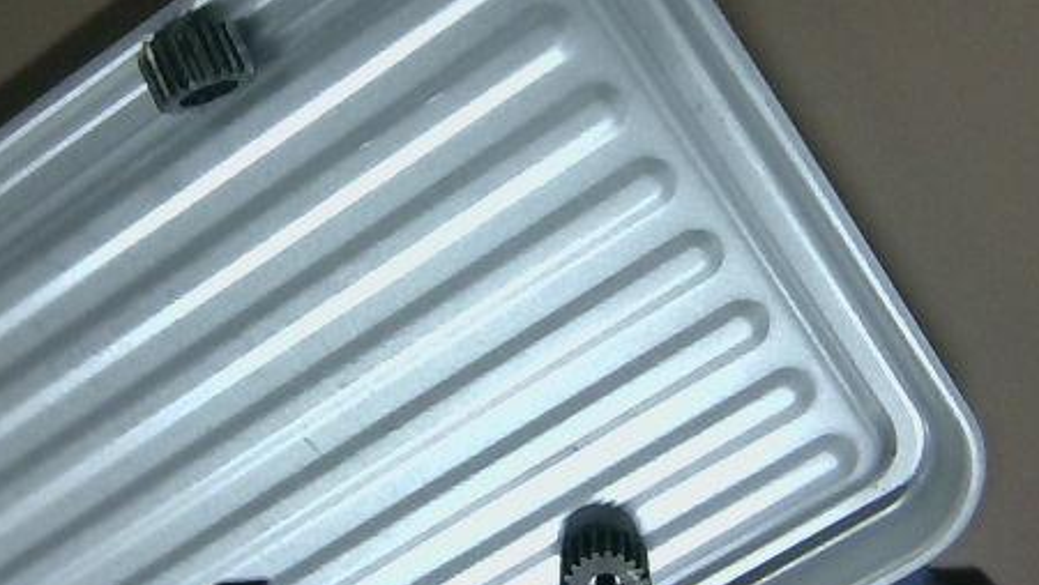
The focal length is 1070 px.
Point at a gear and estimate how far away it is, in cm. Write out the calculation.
Position in the image: (607, 565)
Opposite edges: (560, 566), (648, 566)
Size in the image = 648 - 560 = 88 px
Actual size ~ 2.1 cm
Depth = focal length * actual size / size in the image = 1070 * 2.1 / 88 = 25.5 cm
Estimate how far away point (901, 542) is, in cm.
25.3
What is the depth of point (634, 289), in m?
0.24
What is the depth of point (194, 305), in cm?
24.7
